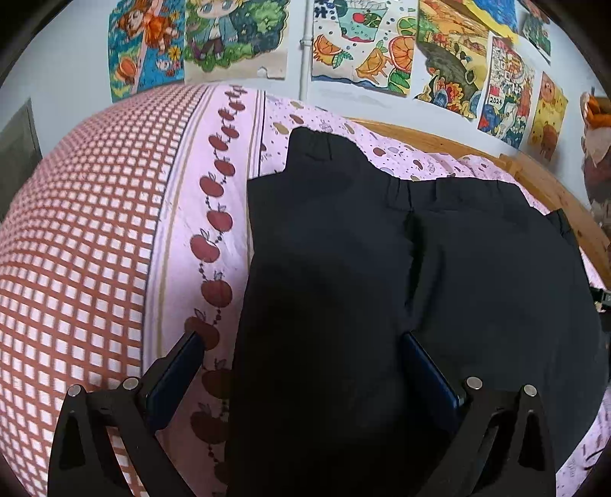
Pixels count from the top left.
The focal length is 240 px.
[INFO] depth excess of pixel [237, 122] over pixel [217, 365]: 89 millimetres
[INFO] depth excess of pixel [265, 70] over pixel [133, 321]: 317 millimetres
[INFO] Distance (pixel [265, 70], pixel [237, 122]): 379 millimetres
